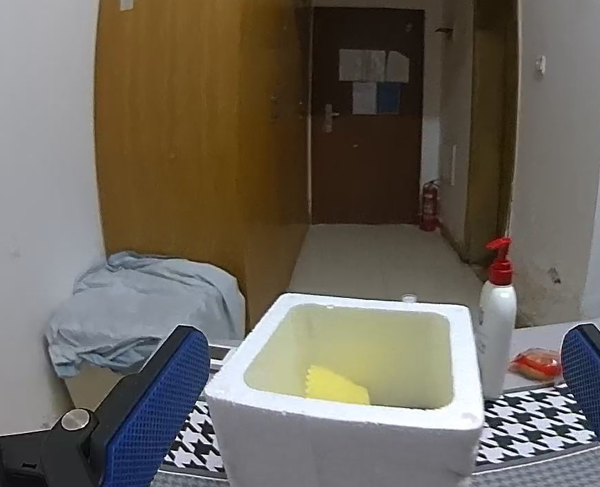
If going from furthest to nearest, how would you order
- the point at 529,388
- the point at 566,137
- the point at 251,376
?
the point at 566,137, the point at 529,388, the point at 251,376

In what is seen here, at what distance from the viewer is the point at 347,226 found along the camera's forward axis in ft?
13.123

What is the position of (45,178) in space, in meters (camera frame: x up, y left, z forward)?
(0.182, 0.834, 1.192)

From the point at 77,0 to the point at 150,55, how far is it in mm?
361

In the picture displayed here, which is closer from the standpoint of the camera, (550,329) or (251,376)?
(251,376)

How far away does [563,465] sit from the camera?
1.091 ft

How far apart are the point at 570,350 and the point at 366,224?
13.165 feet

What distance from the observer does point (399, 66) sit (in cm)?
358.6

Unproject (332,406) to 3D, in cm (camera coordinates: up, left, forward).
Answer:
(-10.1, -1.7, 25.1)

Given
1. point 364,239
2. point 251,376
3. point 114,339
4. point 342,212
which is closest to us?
point 251,376

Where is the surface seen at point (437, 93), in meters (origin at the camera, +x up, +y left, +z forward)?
(1.389, -1.243, 3.618)

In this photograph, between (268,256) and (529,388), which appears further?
(268,256)

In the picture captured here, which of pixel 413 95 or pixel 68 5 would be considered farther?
pixel 413 95

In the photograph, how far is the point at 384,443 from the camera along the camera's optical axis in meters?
0.236

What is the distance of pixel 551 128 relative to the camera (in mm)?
1557

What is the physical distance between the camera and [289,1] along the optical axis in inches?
88.37

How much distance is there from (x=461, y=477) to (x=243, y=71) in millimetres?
1431

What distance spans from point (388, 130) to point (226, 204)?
2.675m

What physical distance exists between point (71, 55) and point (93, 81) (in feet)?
0.574

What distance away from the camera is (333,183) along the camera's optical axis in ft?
13.037

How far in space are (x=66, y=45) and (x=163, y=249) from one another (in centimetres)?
82.4

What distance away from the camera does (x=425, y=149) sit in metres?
3.784

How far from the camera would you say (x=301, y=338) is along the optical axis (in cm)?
40.6
